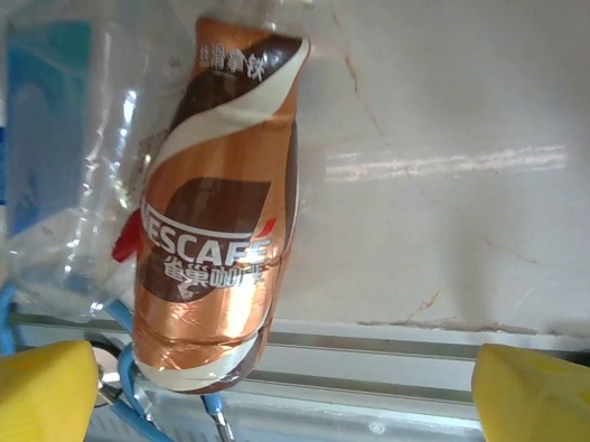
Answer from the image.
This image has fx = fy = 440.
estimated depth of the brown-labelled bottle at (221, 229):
13.8 centimeters.
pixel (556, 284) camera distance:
17.7 centimeters.
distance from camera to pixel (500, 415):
8.7 centimeters.
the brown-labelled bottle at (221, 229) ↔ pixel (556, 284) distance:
13.5 centimeters.
